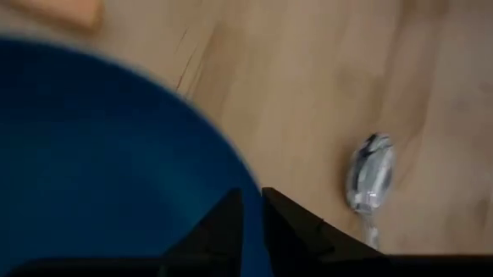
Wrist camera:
To land the fingertips on the blue plate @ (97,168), translate the gripper 0.072 metres to the left, 0.006 metres up and 0.022 metres forward.
